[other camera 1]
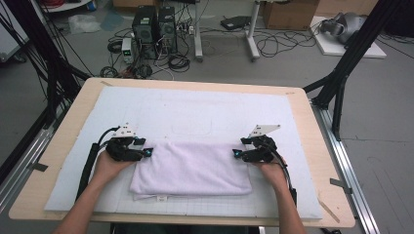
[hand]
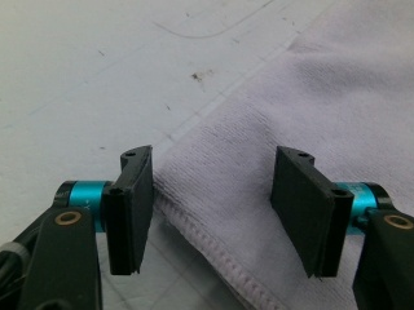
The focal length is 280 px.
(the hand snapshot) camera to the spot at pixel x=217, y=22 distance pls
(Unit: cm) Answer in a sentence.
The spot at pixel x=217, y=22 sits 18.3 cm from the camera.
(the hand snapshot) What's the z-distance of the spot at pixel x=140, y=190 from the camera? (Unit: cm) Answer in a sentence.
The z-distance from the camera to the spot at pixel x=140, y=190 is 7.7 cm.
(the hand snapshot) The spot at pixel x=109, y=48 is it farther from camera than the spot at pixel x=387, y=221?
yep
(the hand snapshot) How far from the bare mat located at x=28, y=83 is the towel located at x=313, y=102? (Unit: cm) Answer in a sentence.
The 3D distance between the towel located at x=313, y=102 and the bare mat located at x=28, y=83 comes to 14.7 cm.
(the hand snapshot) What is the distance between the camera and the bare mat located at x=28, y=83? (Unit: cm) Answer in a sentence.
The camera sees the bare mat located at x=28, y=83 at a depth of 14.0 cm.
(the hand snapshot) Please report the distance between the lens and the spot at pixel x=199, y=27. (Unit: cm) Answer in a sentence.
Measured from the camera, the spot at pixel x=199, y=27 is 17.9 cm away.
